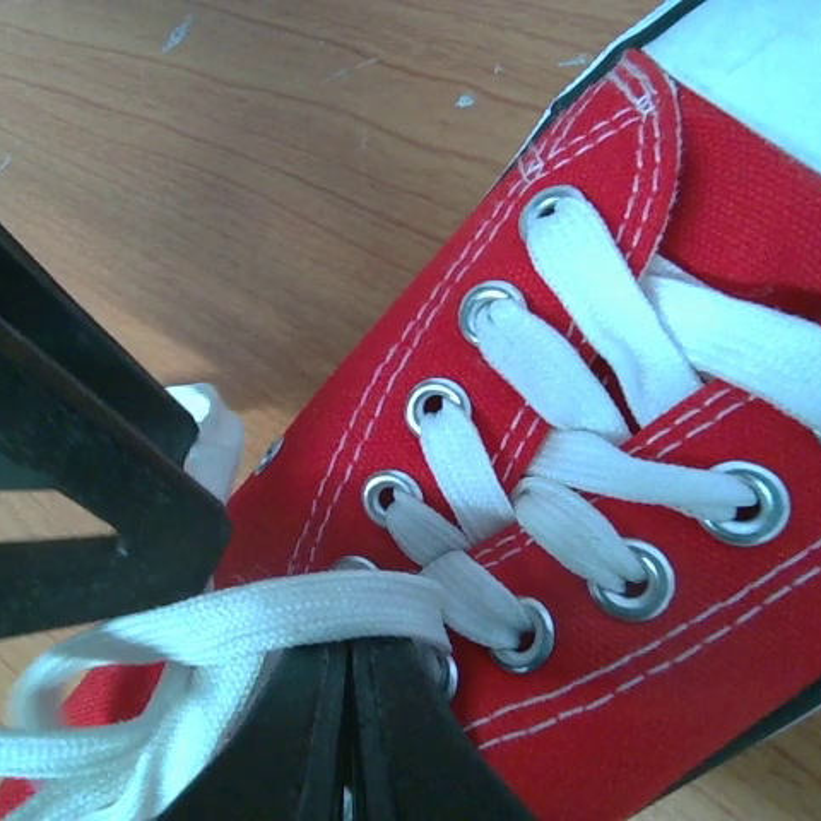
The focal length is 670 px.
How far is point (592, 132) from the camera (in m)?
0.096
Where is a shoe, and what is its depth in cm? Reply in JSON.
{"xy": [601, 448], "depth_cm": 8.6}
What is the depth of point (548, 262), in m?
0.092
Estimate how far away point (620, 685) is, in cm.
7.9
